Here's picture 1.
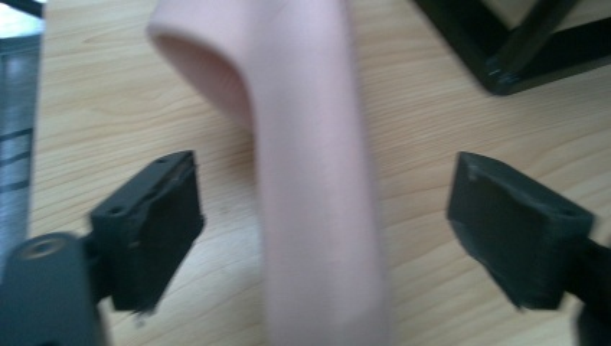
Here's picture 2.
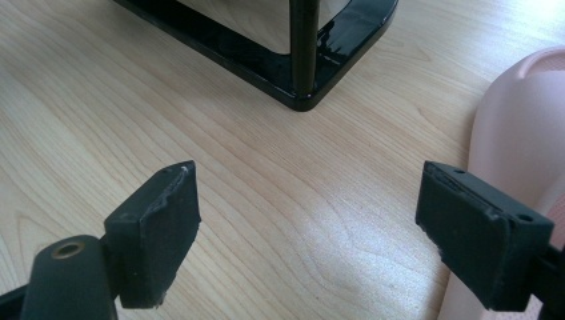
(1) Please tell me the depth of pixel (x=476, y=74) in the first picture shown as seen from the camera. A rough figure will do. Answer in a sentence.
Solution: The depth at pixel (x=476, y=74) in the first picture shown is 20 centimeters.
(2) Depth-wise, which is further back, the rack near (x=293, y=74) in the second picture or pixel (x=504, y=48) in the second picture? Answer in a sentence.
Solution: Out of the rack near (x=293, y=74) in the second picture and pixel (x=504, y=48) in the second picture, the one further from the camera is pixel (x=504, y=48) in the second picture.
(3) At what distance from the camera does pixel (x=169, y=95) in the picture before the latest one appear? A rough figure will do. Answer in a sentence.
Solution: The range from the camera to pixel (x=169, y=95) in the picture before the latest one is 19 centimeters.
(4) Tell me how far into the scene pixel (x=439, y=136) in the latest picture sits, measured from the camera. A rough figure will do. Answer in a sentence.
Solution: The range from the camera to pixel (x=439, y=136) in the latest picture is 20 centimeters.
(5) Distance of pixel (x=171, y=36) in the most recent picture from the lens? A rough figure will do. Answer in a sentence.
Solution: The distance between the lens and pixel (x=171, y=36) in the most recent picture is 26 centimeters.
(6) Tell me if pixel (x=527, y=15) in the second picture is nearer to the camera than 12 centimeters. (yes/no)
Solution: No
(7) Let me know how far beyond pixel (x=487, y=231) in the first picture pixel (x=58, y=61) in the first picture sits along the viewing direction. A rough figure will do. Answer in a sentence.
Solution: The depth gap between pixel (x=487, y=231) in the first picture and the farther pixel (x=58, y=61) in the first picture is 12 centimeters.
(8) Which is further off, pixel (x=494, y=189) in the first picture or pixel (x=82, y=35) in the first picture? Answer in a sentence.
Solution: Seen from the camera, of pixel (x=494, y=189) in the first picture and pixel (x=82, y=35) in the first picture the further one is pixel (x=82, y=35) in the first picture.
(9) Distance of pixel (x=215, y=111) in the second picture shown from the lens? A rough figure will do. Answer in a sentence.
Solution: The distance between the lens and pixel (x=215, y=111) in the second picture shown is 22 centimeters.
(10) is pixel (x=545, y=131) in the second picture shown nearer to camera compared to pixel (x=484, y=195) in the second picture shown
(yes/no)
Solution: No
